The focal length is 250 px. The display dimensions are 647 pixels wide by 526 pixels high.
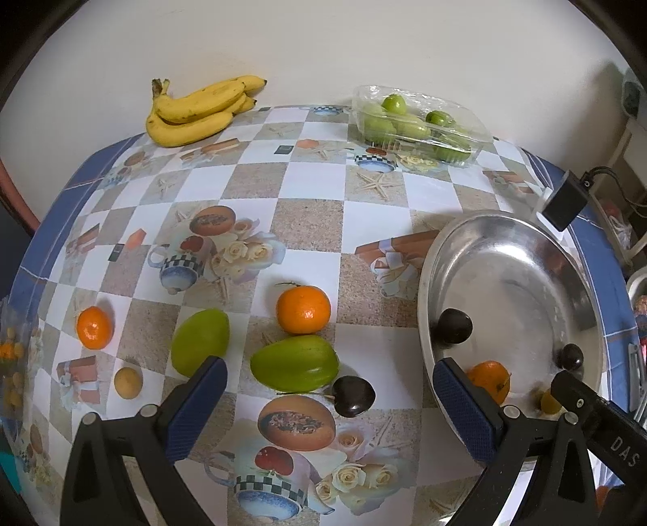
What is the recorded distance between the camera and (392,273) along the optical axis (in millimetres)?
200

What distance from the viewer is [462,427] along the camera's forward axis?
73mm

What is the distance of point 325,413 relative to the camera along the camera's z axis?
0.153 m

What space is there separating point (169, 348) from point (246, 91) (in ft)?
1.311

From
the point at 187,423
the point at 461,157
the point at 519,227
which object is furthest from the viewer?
the point at 461,157

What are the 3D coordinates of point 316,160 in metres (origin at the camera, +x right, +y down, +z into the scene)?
(-0.014, -0.147, 0.266)

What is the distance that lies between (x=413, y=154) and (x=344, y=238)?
0.578 feet

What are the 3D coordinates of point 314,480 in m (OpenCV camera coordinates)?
(-0.009, 0.131, 0.129)

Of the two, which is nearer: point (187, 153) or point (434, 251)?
point (434, 251)

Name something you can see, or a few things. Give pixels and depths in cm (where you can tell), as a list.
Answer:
- dark cherry-like fruit (355, 396): 14.0 cm
- small orange mandarin (94, 327)
- little tan round fruit (127, 382): 13.5 cm
- tiled-pattern worktop (306, 226): 22.1 cm
- pale green mango-shaped fruit (200, 340): 14.2 cm

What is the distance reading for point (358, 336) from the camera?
0.178 metres

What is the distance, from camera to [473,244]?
0.202 m

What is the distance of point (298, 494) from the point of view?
123mm

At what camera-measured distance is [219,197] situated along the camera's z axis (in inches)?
9.48

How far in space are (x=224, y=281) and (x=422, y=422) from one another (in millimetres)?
190

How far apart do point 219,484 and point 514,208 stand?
1.381ft

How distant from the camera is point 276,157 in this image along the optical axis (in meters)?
0.271

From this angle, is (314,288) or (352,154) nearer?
(314,288)
